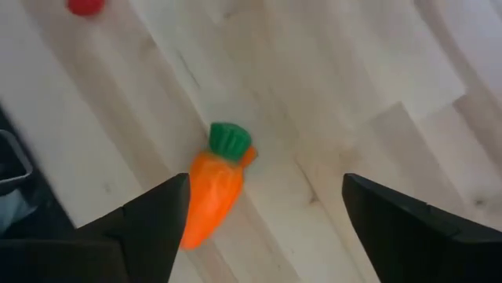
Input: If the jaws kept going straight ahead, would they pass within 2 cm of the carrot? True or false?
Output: false
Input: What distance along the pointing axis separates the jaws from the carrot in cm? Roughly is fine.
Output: 6 cm
